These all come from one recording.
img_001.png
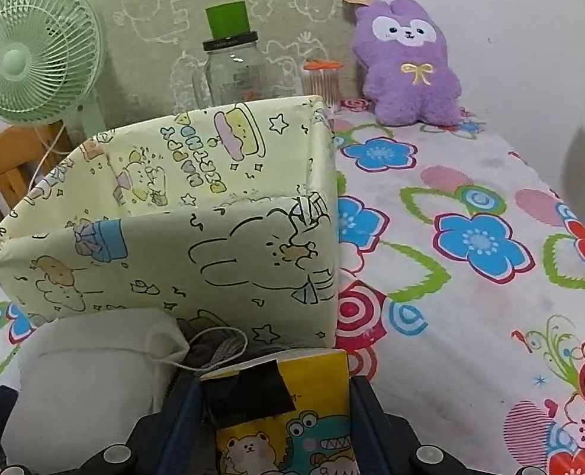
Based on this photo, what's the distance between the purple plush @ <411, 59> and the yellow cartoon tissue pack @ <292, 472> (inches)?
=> 18.8
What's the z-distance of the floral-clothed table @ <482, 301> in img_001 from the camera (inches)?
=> 8.1
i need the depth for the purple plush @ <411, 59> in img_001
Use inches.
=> 16.7
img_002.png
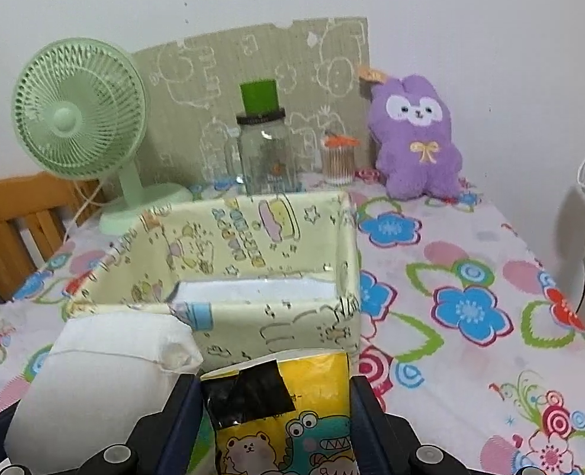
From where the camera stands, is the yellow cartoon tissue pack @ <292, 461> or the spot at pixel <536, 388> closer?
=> yellow cartoon tissue pack @ <292, 461>
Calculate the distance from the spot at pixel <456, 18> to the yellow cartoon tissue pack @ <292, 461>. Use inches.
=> 27.3
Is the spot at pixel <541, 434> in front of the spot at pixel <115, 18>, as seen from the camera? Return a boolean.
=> true
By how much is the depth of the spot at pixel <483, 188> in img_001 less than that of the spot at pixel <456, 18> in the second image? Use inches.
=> 8.0
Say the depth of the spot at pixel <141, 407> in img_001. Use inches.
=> 4.8
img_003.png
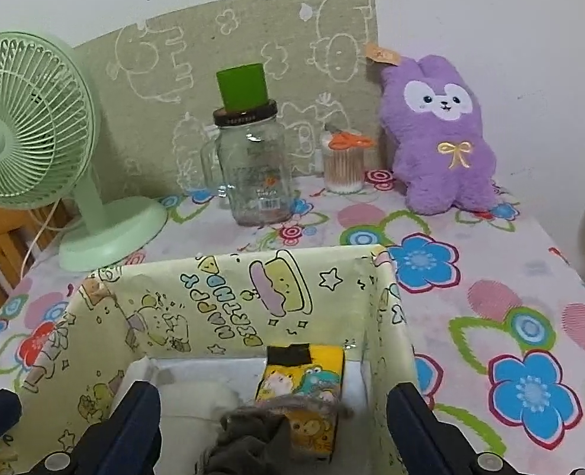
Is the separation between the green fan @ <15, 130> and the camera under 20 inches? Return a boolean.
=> true
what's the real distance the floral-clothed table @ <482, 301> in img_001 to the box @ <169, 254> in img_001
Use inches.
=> 7.2
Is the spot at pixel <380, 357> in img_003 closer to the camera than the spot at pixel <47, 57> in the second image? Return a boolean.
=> true
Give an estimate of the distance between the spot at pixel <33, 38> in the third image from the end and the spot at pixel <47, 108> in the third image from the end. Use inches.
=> 4.1
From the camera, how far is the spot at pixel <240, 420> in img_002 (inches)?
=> 4.2
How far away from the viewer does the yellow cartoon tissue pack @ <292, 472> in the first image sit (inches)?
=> 3.9
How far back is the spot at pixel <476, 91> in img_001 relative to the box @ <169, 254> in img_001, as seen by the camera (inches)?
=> 16.2
